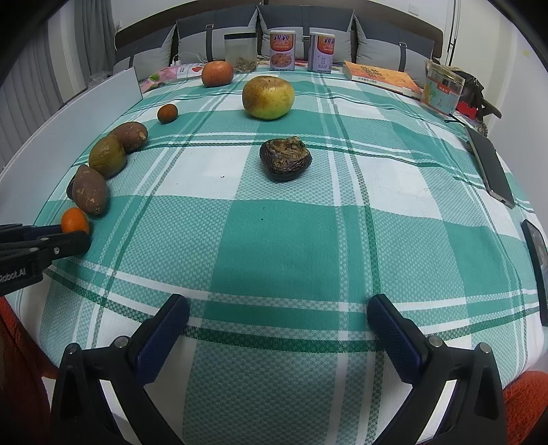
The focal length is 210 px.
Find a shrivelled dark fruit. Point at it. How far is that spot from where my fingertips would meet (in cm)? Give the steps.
Where the fingertips would meet: at (279, 293), depth ≈ 12.9 cm
Shrivelled dark fruit: at (285, 159), depth ≈ 15.2 cm
Ahead = object depth − fingertip depth = 15.2 − 12.9 = 2.3 cm
Right of the fingertips ≈ 0.5 cm
Down from the fingertips ≈ -9.4 cm
Total distance = √(ahead² + right² + down²) = √(2.3² + 0.5² + (-9.4)²) = 9.7 cm
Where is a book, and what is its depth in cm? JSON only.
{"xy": [380, 75], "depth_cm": 38.4}
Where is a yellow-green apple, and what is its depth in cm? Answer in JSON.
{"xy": [269, 97], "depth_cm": 19.8}
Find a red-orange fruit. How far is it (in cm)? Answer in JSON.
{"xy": [216, 73], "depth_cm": 31.1}
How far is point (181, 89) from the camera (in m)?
0.359
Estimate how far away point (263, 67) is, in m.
0.452
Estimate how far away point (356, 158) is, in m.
0.185
